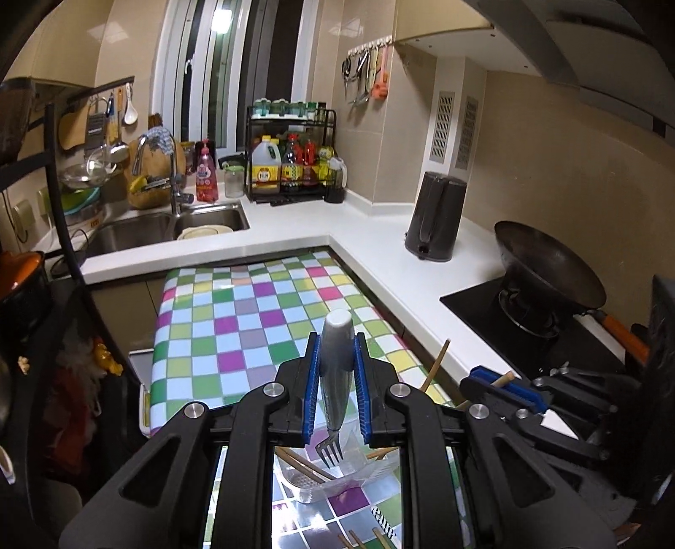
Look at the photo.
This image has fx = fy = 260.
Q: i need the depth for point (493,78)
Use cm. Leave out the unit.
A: 65
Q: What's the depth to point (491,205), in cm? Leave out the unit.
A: 86
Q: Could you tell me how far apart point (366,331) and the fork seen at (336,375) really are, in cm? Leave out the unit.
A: 43
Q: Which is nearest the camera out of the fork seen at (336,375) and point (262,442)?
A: point (262,442)
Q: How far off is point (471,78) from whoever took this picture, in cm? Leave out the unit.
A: 67
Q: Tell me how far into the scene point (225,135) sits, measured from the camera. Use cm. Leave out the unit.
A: 106
